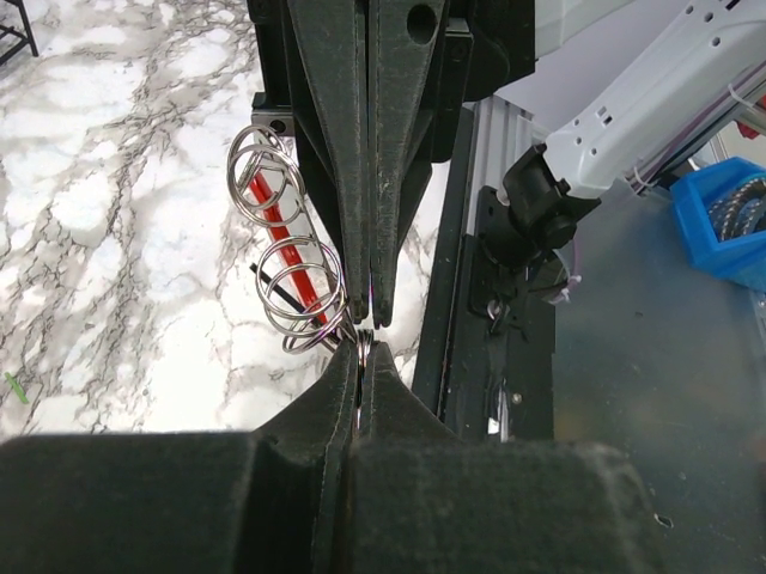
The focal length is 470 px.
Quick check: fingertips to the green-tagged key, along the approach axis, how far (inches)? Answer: Around 3.3 in forward.
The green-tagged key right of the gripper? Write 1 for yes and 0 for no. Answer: 0
